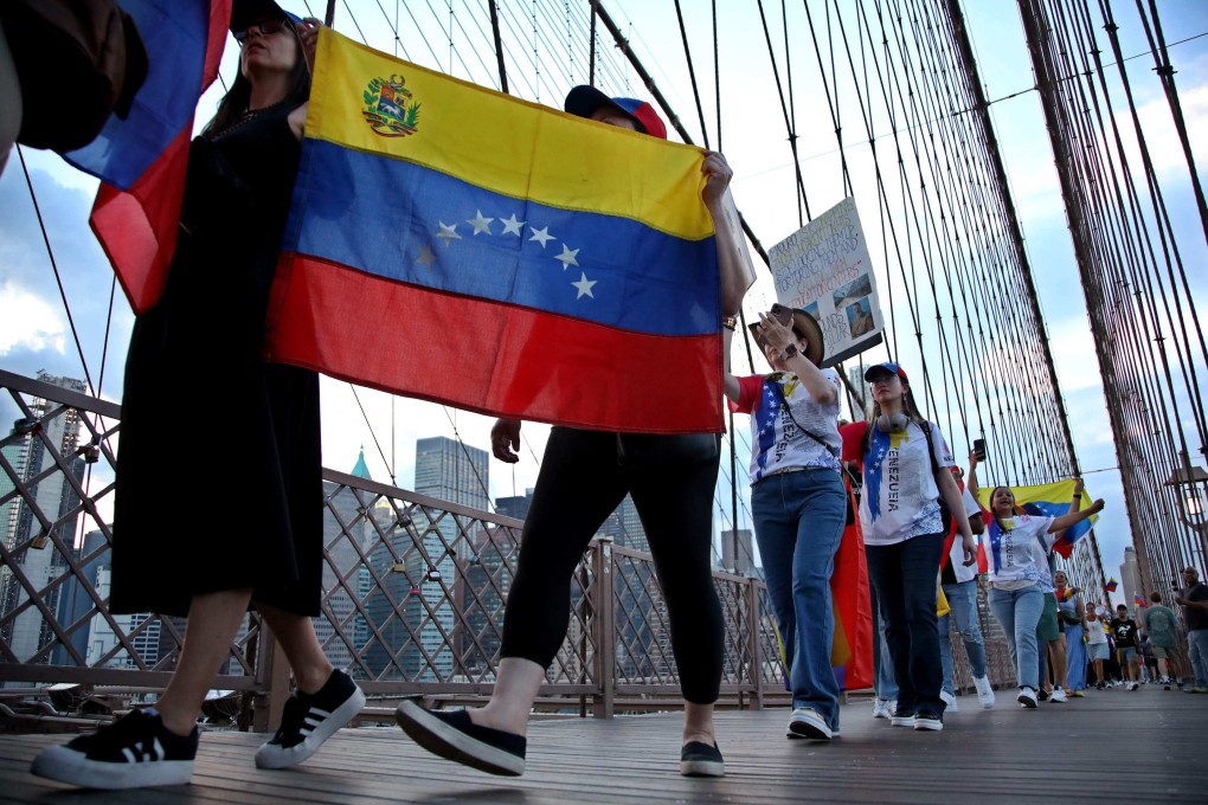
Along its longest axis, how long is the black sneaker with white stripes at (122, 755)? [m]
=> 0.28
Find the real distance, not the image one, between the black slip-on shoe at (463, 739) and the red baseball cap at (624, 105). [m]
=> 1.67
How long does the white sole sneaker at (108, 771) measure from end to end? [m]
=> 0.26
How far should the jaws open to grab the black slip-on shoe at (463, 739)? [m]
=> 0.09
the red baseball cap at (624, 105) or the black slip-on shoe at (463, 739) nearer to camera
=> black slip-on shoe
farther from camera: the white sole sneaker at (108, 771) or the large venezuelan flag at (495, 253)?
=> large venezuelan flag
